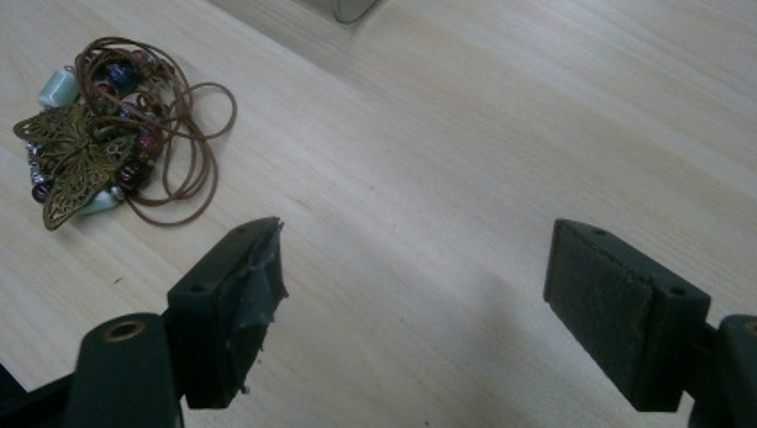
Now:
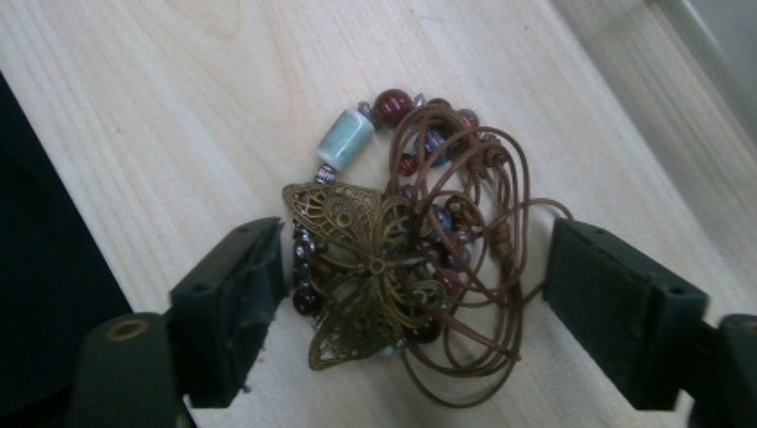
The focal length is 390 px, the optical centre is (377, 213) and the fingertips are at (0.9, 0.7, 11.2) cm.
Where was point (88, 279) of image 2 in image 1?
out of view
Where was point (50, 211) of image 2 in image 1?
out of view
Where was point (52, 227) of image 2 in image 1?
out of view
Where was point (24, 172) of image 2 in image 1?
out of view
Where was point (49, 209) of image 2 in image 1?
out of view
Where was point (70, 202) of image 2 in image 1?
out of view
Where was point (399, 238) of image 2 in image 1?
[92, 120]
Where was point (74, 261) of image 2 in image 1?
out of view
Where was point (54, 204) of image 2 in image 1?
out of view
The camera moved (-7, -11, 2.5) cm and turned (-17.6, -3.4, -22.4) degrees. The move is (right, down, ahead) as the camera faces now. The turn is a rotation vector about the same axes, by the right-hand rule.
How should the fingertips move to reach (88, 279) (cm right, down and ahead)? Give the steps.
Same point in image 1: out of view, so can't triangulate
Depth by eye ≈ 14.2 cm
Right of the camera ≈ -10.7 cm
Down from the camera ≈ 2.4 cm
From the fingertips = (right, down, depth) - fingertips = (-10.7, 2.4, 14.2) - (0.9, 0.7, 11.2) = (-11.6, 1.7, 3.0) cm
Between the fingers? no
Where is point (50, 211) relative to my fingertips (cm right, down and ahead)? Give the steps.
Same point in image 1: out of view, so can't triangulate
Depth by eye ≈ 14.7 cm
Right of the camera ≈ -12.5 cm
Down from the camera ≈ -0.1 cm
From the fingertips = (right, down, depth) - fingertips = (-12.5, -0.1, 14.7) - (0.9, 0.7, 11.2) = (-13.4, -0.8, 3.5) cm
Between the fingers? no
